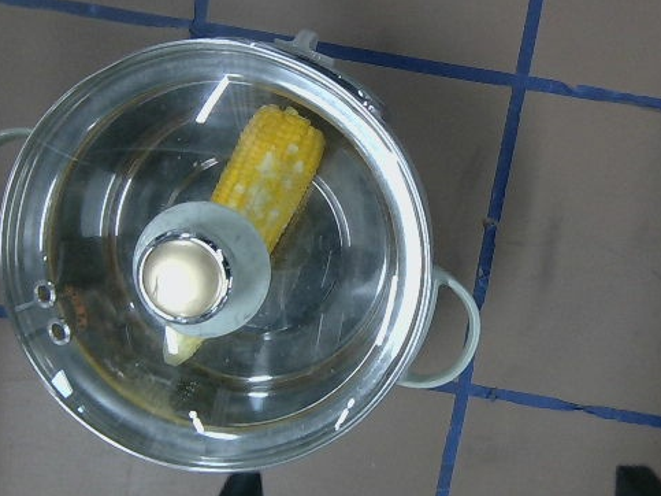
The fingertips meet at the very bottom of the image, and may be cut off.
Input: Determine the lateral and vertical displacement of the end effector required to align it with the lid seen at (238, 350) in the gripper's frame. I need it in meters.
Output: Left: 0.118 meters and down: 0.038 meters
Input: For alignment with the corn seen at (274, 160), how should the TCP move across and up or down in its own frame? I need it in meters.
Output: Left: 0.082 meters and up: 0.091 meters
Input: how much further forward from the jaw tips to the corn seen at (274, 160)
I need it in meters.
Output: 0.237 meters
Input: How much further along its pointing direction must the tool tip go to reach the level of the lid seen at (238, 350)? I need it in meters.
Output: 0.282 meters
